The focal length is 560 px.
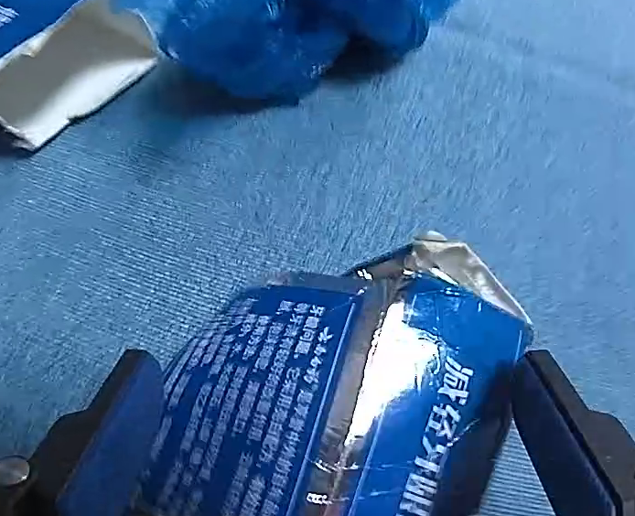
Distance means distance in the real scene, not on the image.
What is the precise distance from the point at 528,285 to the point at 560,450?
7.5 centimetres

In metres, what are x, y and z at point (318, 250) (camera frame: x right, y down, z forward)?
(0.000, -0.002, 0.159)

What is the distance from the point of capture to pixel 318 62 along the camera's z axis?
17.1 centimetres

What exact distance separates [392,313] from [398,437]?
0.03 meters

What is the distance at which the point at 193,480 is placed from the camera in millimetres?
106

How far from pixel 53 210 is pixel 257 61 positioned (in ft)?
0.25

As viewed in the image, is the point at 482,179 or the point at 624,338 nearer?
the point at 624,338

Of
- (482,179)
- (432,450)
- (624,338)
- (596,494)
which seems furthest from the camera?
(482,179)

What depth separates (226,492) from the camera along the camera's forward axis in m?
0.10

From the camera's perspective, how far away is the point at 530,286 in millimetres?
156

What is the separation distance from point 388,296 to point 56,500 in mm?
80

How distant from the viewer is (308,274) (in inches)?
5.67

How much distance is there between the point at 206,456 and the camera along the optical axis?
10.8 centimetres

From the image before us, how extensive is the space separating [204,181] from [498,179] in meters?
0.09

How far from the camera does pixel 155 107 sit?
0.589ft

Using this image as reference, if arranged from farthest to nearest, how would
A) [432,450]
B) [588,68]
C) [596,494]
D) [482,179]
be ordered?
1. [588,68]
2. [482,179]
3. [432,450]
4. [596,494]

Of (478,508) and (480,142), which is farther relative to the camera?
(480,142)

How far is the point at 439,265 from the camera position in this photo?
0.13 meters

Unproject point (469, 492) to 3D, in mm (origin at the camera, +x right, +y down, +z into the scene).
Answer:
(33, 52, 114)

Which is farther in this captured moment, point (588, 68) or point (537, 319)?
point (588, 68)

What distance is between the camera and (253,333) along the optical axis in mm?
122

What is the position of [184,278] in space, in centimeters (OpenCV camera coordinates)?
(-3.7, 0.6, 15.2)

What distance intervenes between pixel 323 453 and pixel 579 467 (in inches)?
1.89
